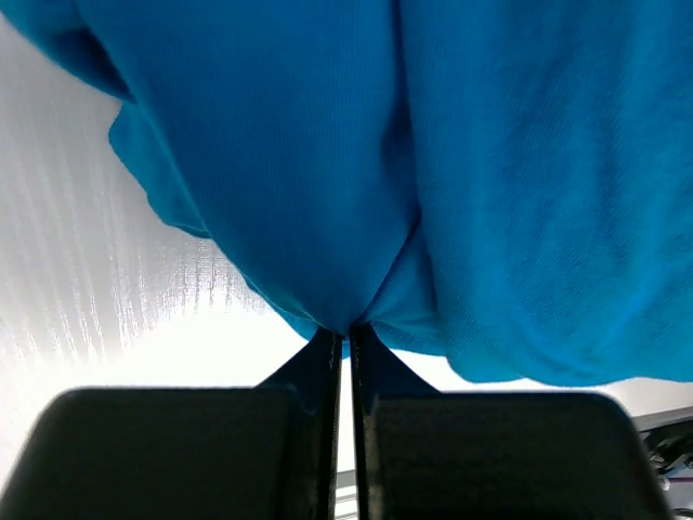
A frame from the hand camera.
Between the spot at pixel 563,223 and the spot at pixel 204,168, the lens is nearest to the spot at pixel 204,168.
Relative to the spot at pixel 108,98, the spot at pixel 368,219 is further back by 2.9 cm.
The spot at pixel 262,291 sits 12.4 cm from the camera.
